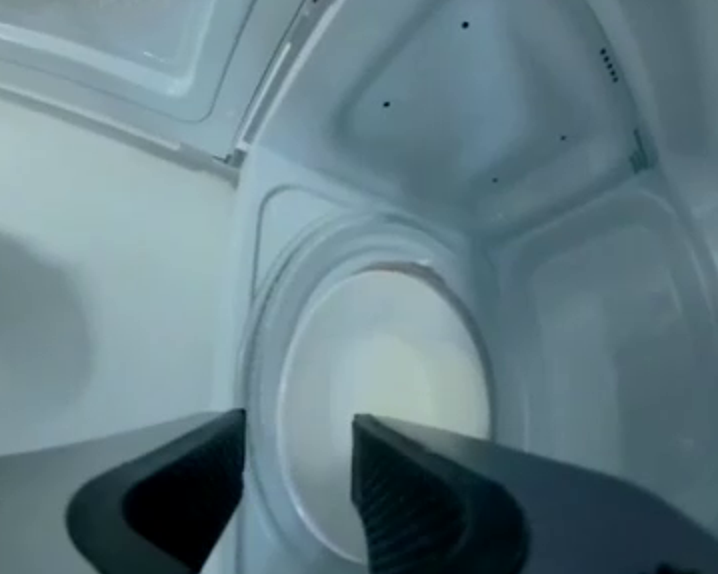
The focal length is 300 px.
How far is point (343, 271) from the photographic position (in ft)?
0.58

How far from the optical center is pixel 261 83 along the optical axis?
0.13 m

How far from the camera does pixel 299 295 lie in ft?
0.49

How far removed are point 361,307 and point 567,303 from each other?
196 mm

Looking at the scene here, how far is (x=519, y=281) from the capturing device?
0.942 feet

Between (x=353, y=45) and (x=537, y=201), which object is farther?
(x=537, y=201)

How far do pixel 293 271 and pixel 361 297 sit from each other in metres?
0.05

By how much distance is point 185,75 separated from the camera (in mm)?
125

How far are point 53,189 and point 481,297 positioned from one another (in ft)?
1.07

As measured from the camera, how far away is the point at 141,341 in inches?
5.22

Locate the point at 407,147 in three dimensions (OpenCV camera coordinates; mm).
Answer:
(34, -92, 191)

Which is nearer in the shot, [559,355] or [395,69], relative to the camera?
[395,69]

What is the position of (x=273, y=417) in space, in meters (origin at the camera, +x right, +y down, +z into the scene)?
(-0.036, 0.058, 0.125)

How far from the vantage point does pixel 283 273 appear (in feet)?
0.48

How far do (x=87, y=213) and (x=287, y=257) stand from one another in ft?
0.40

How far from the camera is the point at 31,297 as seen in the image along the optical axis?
0.10 m

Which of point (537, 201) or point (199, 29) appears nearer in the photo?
point (199, 29)

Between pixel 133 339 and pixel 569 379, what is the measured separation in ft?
1.05

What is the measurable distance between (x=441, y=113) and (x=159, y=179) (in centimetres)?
18.3

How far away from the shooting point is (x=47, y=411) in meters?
0.09

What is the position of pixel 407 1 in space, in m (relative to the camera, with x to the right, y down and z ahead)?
(0.025, -0.116, 0.096)
